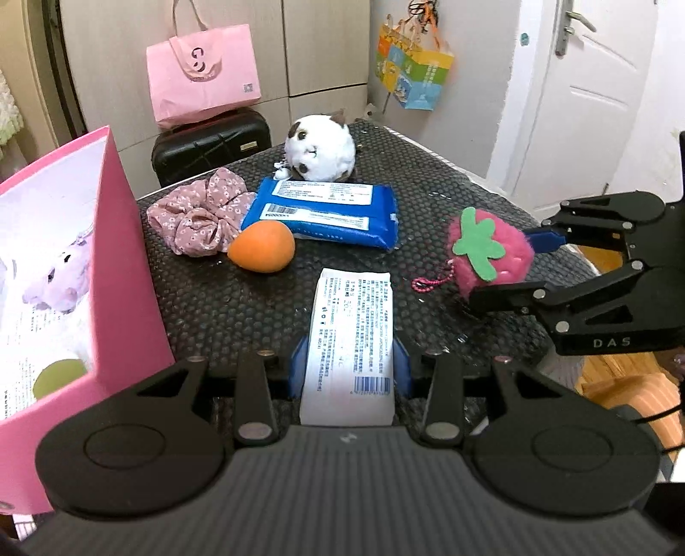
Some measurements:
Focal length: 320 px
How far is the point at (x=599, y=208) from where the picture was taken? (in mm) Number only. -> 169
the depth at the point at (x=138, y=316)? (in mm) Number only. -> 147
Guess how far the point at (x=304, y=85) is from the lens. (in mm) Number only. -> 1018
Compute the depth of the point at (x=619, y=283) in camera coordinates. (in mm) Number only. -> 123
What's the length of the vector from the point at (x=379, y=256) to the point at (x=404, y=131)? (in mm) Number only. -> 972
